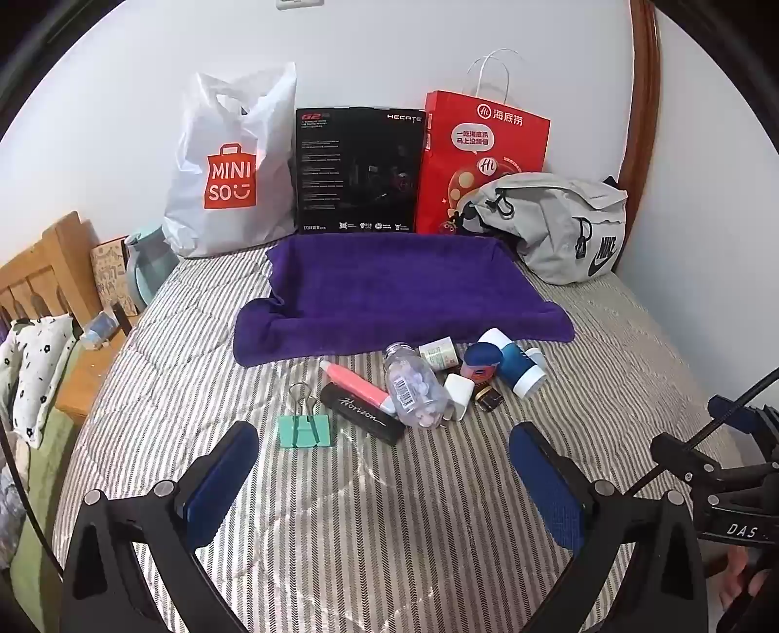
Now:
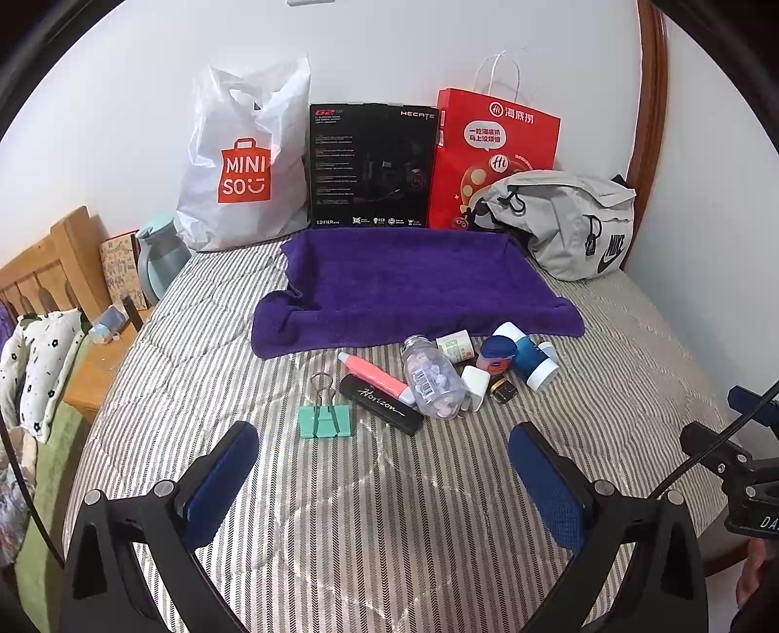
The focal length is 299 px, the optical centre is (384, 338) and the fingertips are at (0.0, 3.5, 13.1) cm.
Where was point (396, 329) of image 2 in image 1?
[379, 337]
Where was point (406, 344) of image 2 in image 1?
[388, 351]
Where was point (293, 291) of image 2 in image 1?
[275, 299]
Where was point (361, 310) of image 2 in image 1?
[343, 318]
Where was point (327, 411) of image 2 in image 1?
[306, 420]
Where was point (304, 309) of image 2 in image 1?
[285, 317]
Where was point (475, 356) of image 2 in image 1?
[460, 363]
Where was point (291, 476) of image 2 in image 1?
[271, 486]
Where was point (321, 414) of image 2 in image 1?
[300, 424]
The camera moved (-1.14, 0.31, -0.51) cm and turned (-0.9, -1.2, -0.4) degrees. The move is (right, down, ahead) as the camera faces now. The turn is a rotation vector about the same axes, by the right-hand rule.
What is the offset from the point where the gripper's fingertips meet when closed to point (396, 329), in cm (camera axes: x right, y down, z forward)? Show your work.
Same point in image 1: (379, 337)
Lens distortion: small
Corrected for the turn = (379, 337) rotated by (0.9, 1.2, 0.4) degrees = (385, 332)
Disparity in x = 385 - 396 = -11 px
Pixels from centre = 385 - 384 = 1 px
Depth = (focal length × move right - pixels from centre × move ahead) / disparity = (299 × (-1.14) - 1 × (-0.51)) / (-11) = (-340.86 - (-0.51)) / (-11) = -340.35 / (-11) = 30.9 cm
Right of the camera = (x - centre x) × depth / focal length = (396 - 384) × 30.9 / 299 = 1.2 cm
Down from the camera = (y - centre y) × depth / focal length = (329 - 338) × 30.9 / 299 = -0.9 cm
Offset = (right, down, depth) - fingertips = (1.2, -0.9, 30.9) - (0.0, 3.5, 13.1) = (1.2, -4.4, 17.8) cm
Between the fingers? no
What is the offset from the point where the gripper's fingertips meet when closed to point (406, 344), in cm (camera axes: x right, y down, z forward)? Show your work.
Same point in image 1: (388, 351)
Lens distortion: small
Corrected for the turn = (388, 351) rotated by (0.9, 1.2, 0.4) degrees = (394, 346)
Disparity in x = 394 - 406 = -12 px
Pixels from centre = 394 - 384 = 10 px
Depth = (focal length × move right - pixels from centre × move ahead) / disparity = (299 × (-1.14) - 10 × (-0.51)) / (-12) = (-340.86 - (-5.1)) / (-12) = -335.76 / (-12) = 28.0 cm
Right of the camera = (x - centre x) × depth / focal length = (406 - 384) × 28.0 / 299 = 2.1 cm
Down from the camera = (y - centre y) × depth / focal length = (344 - 338) × 28.0 / 299 = 0.6 cm
Offset = (right, down, depth) - fingertips = (2.1, 0.6, 28.0) - (0.0, 3.5, 13.1) = (2.1, -2.9, 14.9) cm
Between the fingers? no
